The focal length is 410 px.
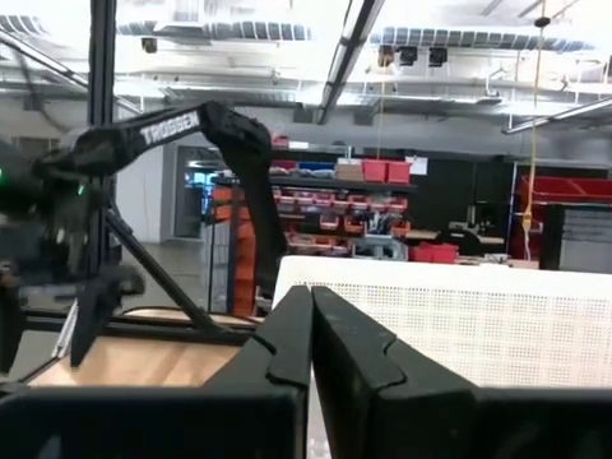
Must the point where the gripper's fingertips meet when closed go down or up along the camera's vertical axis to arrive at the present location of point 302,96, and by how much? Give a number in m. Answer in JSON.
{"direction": "up", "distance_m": 1.459}

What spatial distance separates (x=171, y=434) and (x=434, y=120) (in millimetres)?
4862

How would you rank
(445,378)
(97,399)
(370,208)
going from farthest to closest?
1. (370,208)
2. (445,378)
3. (97,399)

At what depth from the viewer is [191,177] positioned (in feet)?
13.910

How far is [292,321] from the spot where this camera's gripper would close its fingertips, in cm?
3.0

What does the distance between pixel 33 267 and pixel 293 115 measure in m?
4.358

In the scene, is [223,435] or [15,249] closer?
[223,435]

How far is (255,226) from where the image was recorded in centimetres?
76.0

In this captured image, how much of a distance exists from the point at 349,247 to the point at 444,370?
230.8 cm

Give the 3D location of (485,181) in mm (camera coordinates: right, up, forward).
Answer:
(1795, 483, 4349)

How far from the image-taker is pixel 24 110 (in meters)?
4.155

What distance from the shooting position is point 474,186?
4341 millimetres

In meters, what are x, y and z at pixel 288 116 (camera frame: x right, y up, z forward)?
(-0.201, 1.240, 4.545)

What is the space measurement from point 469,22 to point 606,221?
85.50 inches

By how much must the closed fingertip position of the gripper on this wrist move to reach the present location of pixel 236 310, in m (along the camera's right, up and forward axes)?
(-0.454, -0.504, 2.523)

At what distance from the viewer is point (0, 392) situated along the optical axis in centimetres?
49.5

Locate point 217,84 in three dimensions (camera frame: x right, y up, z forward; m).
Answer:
(-0.971, 1.573, 4.414)

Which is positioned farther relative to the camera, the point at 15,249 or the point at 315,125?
the point at 315,125

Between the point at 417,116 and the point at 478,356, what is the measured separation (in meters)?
4.431

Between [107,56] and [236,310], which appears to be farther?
[236,310]

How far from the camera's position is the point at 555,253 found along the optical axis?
92.93 inches

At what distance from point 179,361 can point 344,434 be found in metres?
0.649

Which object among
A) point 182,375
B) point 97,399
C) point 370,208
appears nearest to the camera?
point 97,399

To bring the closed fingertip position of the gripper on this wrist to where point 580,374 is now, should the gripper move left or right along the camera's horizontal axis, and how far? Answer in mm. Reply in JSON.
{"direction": "right", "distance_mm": 278}

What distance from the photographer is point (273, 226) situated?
756 millimetres

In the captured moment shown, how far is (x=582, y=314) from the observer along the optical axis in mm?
440

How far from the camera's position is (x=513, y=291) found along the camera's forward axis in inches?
17.51
